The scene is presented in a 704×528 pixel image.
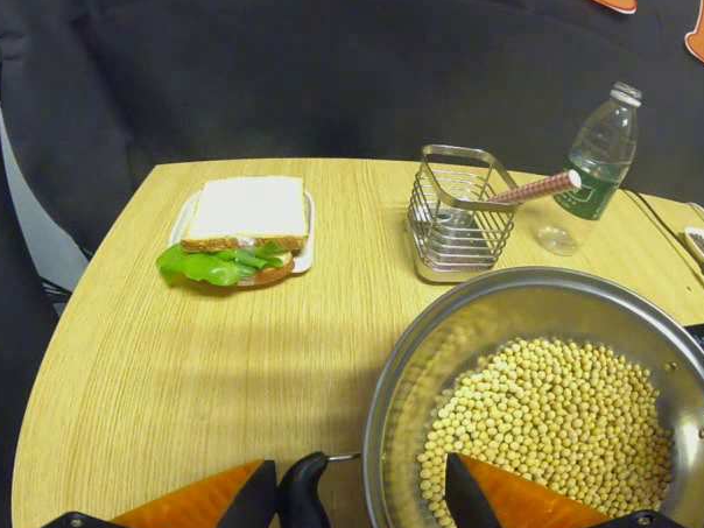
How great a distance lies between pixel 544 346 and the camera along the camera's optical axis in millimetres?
229

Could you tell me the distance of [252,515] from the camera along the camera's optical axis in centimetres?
9.8

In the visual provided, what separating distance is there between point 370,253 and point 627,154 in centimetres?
27.2

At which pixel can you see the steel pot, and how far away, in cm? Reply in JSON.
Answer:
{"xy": [544, 437], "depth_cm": 18.8}

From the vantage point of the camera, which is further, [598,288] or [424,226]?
[424,226]

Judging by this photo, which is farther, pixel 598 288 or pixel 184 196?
pixel 184 196

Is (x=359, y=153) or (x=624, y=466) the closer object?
(x=624, y=466)

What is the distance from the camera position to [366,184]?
424mm

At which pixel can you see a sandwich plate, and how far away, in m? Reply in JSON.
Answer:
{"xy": [241, 233], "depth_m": 0.265}

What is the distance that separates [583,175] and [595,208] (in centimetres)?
4.0

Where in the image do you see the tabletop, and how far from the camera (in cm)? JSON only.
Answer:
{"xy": [171, 367], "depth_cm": 22.0}

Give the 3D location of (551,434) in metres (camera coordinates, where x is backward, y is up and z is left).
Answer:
(-0.189, -0.120, -0.128)

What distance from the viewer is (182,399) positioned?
204mm

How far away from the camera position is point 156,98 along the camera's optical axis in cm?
47.2

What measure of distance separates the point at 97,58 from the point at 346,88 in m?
0.40

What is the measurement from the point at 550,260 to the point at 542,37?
367 mm

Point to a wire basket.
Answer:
(457, 216)

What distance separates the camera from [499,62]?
42.7 centimetres

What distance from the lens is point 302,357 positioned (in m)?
0.24

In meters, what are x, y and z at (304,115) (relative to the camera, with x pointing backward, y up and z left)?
(-0.509, 0.249, 0.069)

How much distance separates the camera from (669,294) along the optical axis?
0.32 meters
